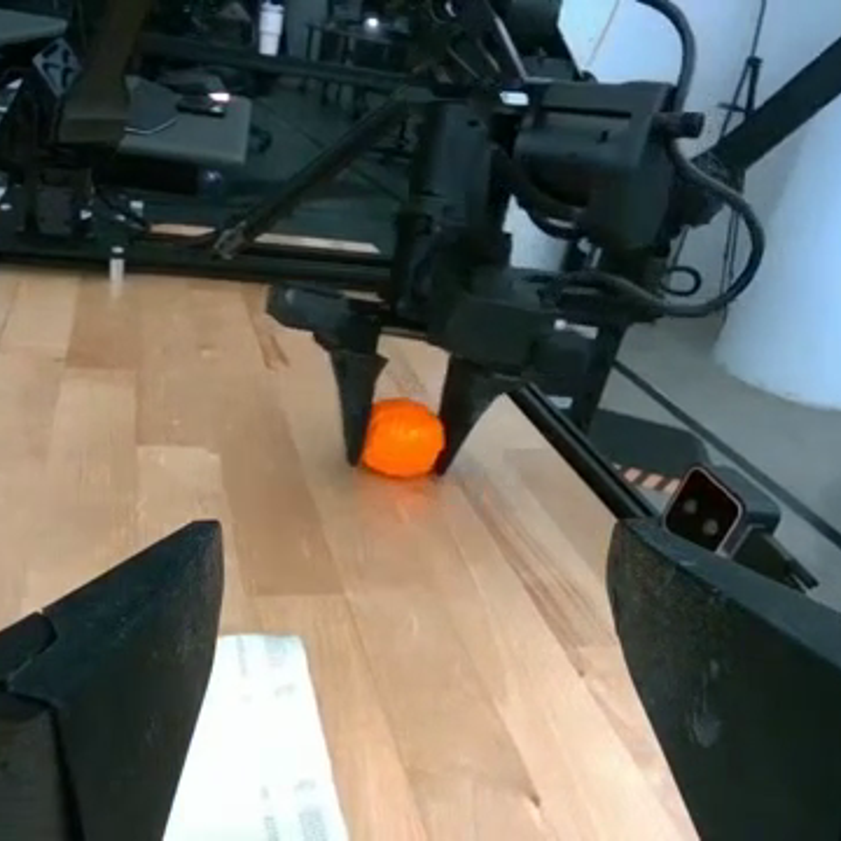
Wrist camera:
For my lab report, what is the width of the orange toy fruit near <405, 433> in inches?
Answer: Maybe 1.8 inches.
In this image, which is closer: the orange toy fruit near <405, 433> or the cloth near <258, 774>?
Answer: Looks like the cloth.
In the actual world, the cloth near <258, 774> is how far from the orange toy fruit near <405, 433> in inches?
Answer: I'd say 9.0 inches.
